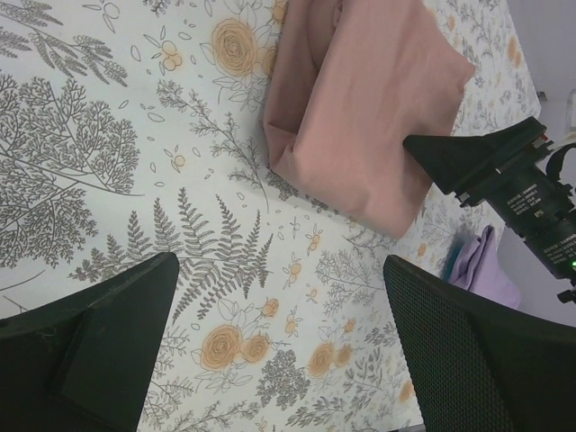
side-to-side offset of the pink shirt seen at (360, 108) from fingertips
Report lengths in cm. right 6.7 centimeters
Estimate depth: the pink shirt seen at (360, 108). Report lengths in cm. approx. 29.4 centimeters
